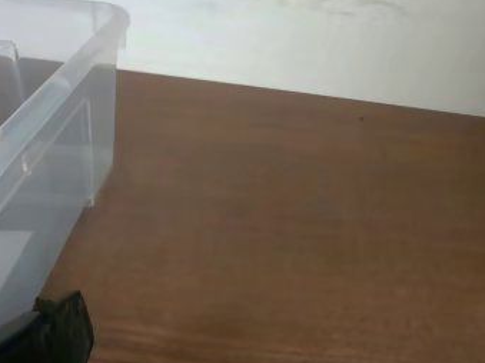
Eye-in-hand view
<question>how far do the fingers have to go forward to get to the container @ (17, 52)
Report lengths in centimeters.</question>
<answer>29.8 cm more.</answer>
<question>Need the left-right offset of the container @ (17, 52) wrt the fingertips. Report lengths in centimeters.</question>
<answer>24.2 cm left, more or less.</answer>
